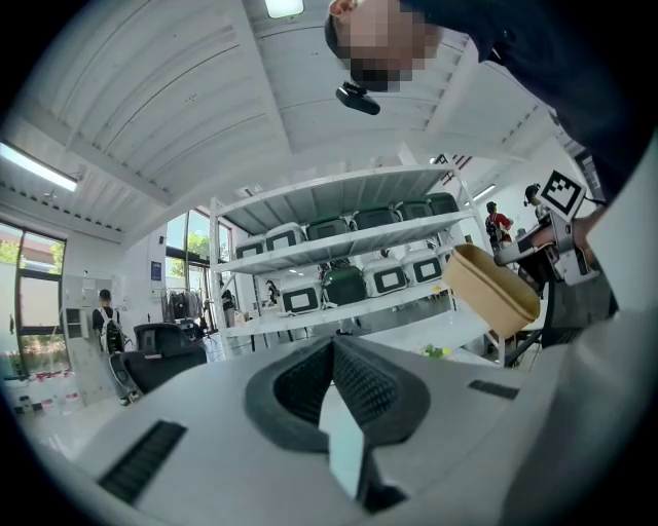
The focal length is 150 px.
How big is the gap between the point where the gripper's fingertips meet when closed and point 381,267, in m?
0.979

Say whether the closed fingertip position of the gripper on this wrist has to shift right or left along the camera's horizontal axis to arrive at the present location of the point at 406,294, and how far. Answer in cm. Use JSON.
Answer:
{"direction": "right", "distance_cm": 42.5}

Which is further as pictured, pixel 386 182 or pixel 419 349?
pixel 386 182

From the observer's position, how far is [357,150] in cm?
162.1

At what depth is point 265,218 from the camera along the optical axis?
1279 millimetres

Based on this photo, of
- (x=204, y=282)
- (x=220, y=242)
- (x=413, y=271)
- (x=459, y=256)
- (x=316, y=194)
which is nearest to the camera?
(x=459, y=256)

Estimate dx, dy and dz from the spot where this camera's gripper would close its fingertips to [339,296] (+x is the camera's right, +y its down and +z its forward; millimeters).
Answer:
(52, 181, 895)

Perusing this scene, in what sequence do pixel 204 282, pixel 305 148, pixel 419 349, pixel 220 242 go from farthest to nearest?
1. pixel 220 242
2. pixel 204 282
3. pixel 305 148
4. pixel 419 349

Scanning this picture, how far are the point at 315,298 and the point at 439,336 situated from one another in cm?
94.6

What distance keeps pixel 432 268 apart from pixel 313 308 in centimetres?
88.8

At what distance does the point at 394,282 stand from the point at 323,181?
83.2 cm

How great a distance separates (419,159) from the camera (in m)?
1.486

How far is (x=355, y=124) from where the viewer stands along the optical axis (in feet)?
4.859

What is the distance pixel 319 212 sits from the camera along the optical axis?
141.6cm

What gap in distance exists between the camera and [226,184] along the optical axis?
159.4 cm

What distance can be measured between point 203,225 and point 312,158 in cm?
534.2

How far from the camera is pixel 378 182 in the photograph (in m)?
1.116

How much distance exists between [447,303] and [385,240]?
3.001 m

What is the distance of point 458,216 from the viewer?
87.5cm

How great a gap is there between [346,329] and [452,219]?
2.142m

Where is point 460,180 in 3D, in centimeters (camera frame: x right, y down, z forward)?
(103.7, -64.9, 94.4)

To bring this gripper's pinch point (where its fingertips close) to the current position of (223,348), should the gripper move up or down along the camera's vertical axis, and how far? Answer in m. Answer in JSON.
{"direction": "down", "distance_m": 0.518}

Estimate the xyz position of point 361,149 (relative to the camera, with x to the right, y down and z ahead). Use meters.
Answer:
(0.371, -1.354, 1.621)

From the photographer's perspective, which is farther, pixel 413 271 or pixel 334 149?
pixel 334 149

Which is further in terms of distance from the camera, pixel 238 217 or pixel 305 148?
pixel 305 148

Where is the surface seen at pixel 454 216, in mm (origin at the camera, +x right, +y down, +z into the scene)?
(851, -308, 875)

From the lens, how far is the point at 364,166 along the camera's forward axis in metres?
2.943
